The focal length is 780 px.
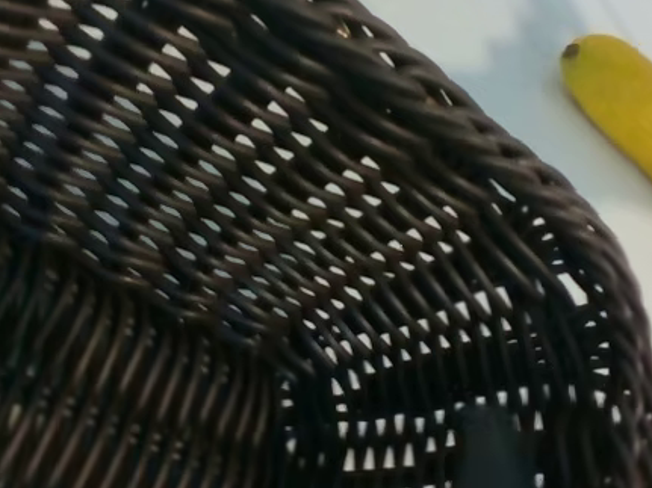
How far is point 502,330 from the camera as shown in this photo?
0.728 ft

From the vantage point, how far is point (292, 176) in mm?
219

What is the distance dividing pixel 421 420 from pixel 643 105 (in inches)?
10.22

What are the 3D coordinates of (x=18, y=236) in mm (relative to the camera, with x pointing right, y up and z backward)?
(-92, 3, -241)

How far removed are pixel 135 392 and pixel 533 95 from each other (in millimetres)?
270

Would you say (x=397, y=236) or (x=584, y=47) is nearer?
(x=397, y=236)

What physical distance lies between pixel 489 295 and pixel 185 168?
9.4 centimetres

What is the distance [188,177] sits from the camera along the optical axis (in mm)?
228

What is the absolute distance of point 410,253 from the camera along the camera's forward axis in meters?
0.23

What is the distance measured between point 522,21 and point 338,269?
251mm

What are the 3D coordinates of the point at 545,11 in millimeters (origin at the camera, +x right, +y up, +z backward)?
(127, 135, -442)

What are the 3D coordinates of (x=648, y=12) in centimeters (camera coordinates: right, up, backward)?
(21.2, 15.2, -50.0)

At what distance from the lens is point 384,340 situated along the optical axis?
9.89 inches

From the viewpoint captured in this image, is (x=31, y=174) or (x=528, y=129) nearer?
(x=31, y=174)

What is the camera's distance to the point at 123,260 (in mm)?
250

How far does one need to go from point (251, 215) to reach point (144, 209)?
0.03 m

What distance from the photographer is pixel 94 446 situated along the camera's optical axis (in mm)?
240

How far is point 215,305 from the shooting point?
0.857 feet

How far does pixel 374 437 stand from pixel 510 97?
0.22 meters

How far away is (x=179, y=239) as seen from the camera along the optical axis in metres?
0.25

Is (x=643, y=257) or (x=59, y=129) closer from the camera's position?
(x=59, y=129)
